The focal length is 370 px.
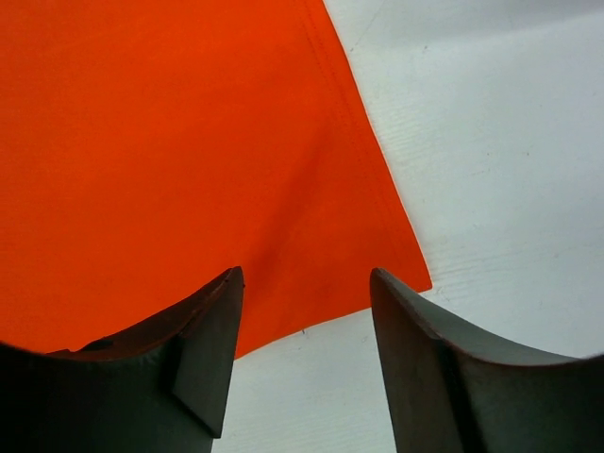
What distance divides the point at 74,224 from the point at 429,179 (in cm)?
25.4

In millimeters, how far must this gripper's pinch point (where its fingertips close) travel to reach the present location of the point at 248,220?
119

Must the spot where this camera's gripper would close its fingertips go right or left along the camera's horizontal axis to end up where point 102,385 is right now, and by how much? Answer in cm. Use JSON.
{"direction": "left", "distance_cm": 2.7}

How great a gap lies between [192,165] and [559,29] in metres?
0.26

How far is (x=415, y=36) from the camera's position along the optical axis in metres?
0.24

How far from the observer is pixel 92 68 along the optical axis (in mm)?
259

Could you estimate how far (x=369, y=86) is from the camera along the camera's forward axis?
0.811ft

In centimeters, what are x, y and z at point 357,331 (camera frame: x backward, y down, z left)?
(-26.0, 6.9, -3.3)

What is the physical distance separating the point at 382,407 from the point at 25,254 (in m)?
0.28

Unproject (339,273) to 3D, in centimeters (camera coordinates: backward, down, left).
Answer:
(-25.6, 2.8, -2.0)

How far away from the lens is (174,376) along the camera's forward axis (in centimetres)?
7.5

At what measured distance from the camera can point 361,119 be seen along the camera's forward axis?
0.25 meters

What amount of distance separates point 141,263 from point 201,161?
85 mm

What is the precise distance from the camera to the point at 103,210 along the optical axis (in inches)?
10.43

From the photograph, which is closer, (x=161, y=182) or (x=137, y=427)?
(x=137, y=427)

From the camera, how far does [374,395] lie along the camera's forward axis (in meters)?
0.26

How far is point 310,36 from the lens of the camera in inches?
9.74

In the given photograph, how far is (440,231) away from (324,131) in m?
0.10

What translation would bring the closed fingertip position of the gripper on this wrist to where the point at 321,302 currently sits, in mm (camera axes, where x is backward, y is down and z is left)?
(-109, 31, -10)

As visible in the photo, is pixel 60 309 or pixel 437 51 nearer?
pixel 437 51

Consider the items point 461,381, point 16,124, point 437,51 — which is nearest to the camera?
point 461,381

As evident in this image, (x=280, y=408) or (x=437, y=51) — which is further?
(x=280, y=408)

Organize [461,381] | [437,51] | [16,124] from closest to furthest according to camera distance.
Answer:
[461,381] < [437,51] < [16,124]

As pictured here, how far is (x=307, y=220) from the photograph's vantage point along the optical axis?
0.839 ft

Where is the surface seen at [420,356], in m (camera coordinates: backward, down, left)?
(-0.084, 0.028, -0.025)

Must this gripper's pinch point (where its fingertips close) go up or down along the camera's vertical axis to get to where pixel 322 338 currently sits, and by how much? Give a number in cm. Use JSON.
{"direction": "down", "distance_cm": 5.7}

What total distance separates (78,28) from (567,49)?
33.0 centimetres
